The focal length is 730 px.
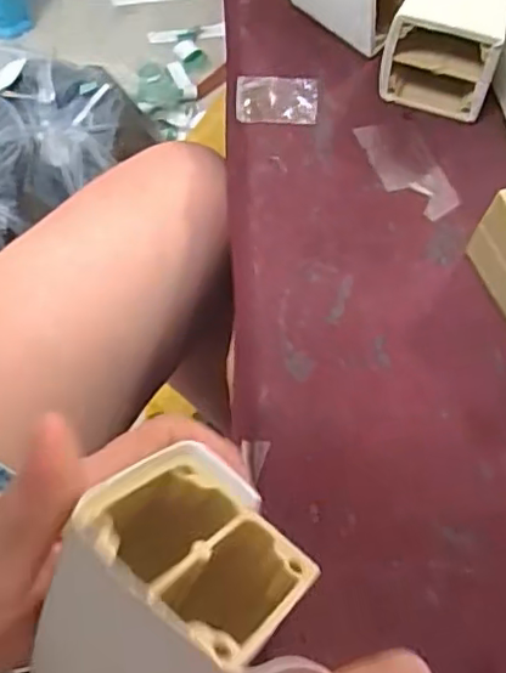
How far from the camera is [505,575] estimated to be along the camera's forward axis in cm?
30.7

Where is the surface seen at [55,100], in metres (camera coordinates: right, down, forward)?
(-0.281, -0.336, 1.040)

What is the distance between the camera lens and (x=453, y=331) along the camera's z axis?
1.151 feet

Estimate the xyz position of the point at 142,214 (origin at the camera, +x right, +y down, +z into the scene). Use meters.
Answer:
(-0.065, -0.072, 0.432)

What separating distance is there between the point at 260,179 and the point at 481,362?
15.1 centimetres

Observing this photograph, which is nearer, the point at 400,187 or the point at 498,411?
the point at 498,411

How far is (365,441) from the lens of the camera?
33.1 centimetres

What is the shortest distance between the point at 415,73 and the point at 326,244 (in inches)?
4.40

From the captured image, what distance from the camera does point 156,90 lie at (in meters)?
1.327

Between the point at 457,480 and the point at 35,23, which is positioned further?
the point at 35,23

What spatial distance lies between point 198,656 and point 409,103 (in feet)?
1.084

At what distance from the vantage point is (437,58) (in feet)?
1.263

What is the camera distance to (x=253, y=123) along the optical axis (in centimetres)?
41.3

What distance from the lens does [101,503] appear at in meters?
0.200

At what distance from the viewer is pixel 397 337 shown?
0.351 meters

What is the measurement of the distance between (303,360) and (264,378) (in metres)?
0.021

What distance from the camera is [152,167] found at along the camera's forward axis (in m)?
0.458

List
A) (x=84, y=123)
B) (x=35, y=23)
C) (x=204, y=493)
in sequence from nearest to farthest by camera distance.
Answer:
1. (x=204, y=493)
2. (x=84, y=123)
3. (x=35, y=23)

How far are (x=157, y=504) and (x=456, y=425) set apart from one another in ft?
0.526

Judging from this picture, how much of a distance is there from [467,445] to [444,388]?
2.8 centimetres

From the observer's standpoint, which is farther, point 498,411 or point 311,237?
point 311,237

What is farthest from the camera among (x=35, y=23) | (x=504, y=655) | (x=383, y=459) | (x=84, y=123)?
(x=35, y=23)

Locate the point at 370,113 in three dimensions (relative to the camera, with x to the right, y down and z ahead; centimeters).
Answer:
(6.6, -12.5, 40.9)
